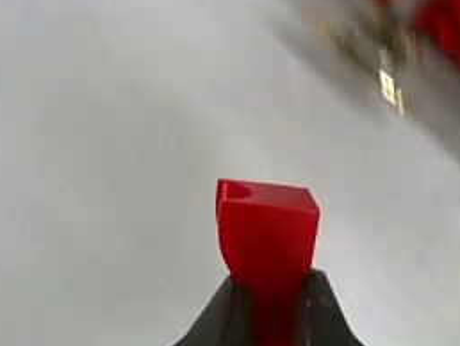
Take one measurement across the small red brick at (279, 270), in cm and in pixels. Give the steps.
Real size ≈ 1.6 cm
Edges: (225, 265), (310, 274)
Size in pixels = √((310 - 225)² + (274 - 265)²) = 85 px
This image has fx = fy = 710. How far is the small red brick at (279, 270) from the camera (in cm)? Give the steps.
Depth = focal length × real size / size in pixels = 710 × 1.6 / 85 = 13.4 cm
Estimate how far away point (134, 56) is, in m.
0.23
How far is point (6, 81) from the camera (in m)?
0.24
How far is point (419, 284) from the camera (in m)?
0.23
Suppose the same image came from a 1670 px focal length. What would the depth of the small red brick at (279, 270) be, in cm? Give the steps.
Depth = focal length × real size / size in pixels = 1670 × 1.6 / 85 = 31.4 cm
